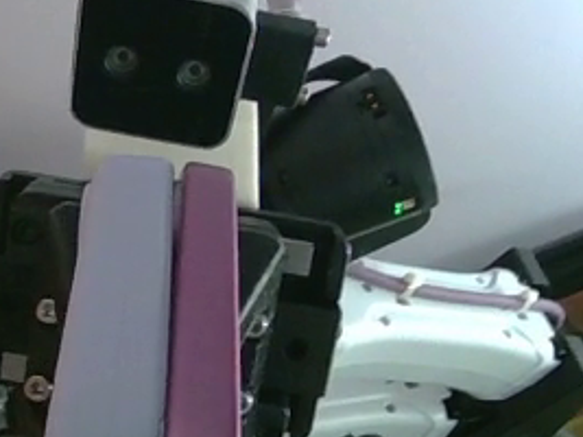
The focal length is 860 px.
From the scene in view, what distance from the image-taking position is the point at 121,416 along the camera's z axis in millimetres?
89

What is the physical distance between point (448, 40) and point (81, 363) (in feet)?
2.17

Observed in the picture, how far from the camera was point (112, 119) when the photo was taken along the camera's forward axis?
0.716 feet

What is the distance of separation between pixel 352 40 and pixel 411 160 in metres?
0.42

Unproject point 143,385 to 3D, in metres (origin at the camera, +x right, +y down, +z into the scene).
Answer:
(-0.016, 0.018, 0.092)

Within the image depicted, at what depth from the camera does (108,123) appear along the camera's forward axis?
0.718ft

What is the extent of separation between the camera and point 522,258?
1.770ft

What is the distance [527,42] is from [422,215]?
1.469ft

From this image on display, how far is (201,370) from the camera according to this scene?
9.4 cm

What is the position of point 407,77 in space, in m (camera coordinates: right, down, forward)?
(0.095, -0.118, 0.724)

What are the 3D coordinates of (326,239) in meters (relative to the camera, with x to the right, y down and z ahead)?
(0.009, 0.006, 0.243)

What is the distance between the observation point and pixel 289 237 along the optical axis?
245 millimetres

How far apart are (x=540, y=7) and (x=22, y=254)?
58.4 centimetres

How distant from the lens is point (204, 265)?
10.6 centimetres

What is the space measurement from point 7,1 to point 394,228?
1.496 feet

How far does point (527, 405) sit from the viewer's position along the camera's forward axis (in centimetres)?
51.1

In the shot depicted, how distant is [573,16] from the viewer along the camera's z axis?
71.8 centimetres
